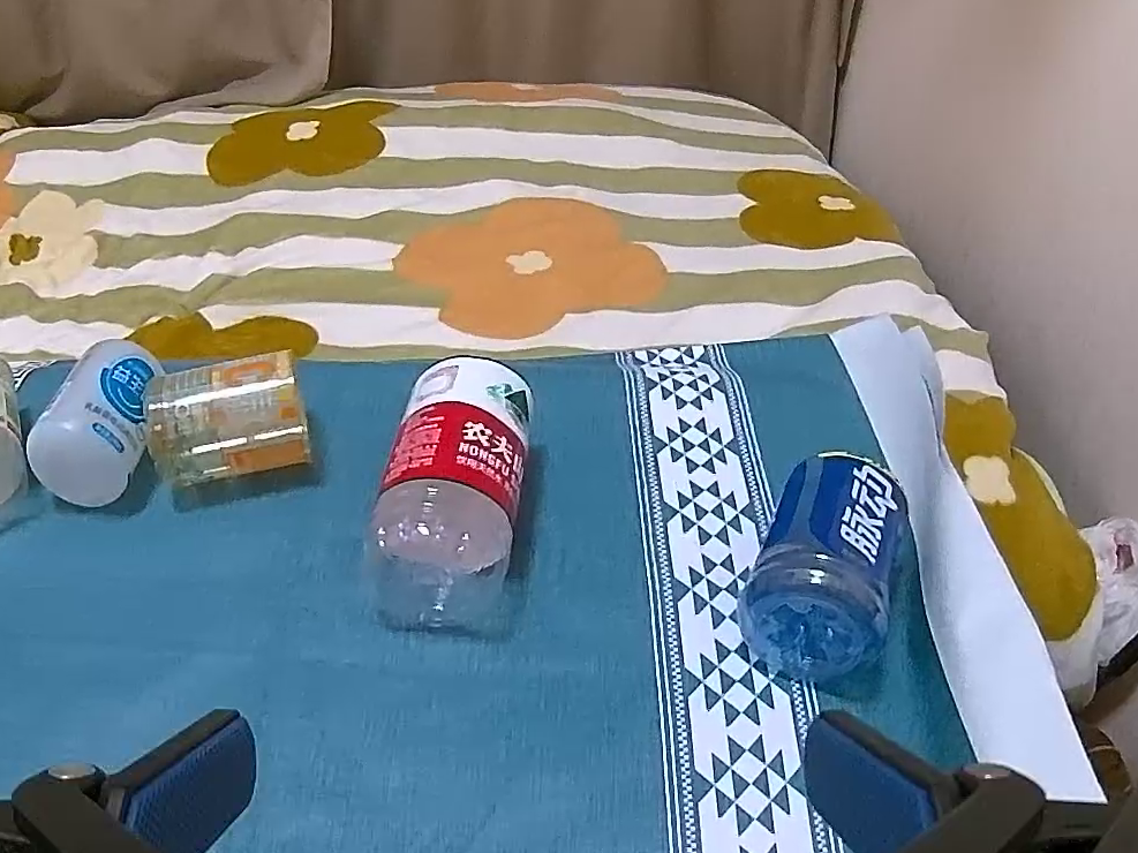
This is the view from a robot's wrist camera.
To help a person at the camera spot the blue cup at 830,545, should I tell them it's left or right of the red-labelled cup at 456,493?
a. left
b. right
b
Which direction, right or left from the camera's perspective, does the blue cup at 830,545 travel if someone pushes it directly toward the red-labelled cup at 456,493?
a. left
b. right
a
